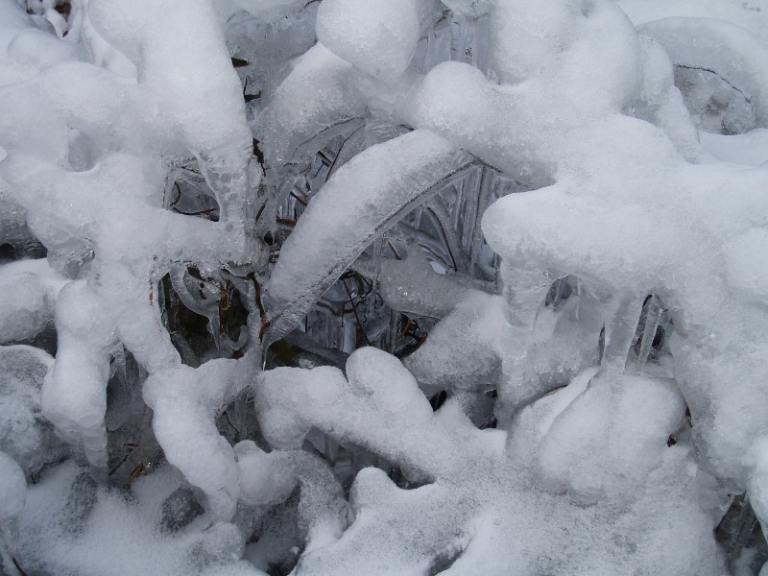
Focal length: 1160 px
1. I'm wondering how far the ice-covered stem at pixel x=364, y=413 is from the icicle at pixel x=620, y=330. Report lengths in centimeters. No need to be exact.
20
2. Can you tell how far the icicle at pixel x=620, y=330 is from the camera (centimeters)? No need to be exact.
78
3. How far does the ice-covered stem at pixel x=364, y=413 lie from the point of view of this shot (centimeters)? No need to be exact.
86
